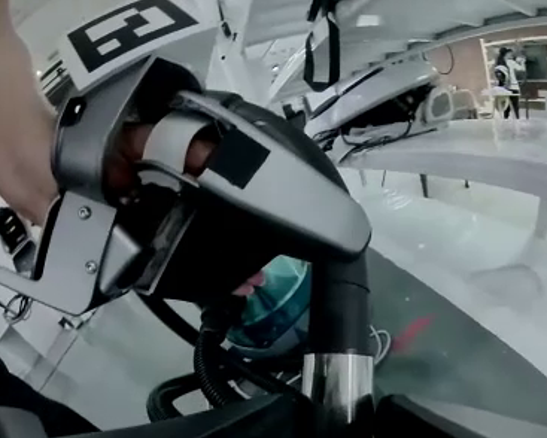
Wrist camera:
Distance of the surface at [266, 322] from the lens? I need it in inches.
19.2
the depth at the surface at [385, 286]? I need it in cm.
58.7
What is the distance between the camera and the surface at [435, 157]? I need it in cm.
37.9
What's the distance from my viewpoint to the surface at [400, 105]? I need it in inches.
26.6
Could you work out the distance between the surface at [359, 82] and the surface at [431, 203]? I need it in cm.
86.1
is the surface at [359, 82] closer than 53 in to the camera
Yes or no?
yes
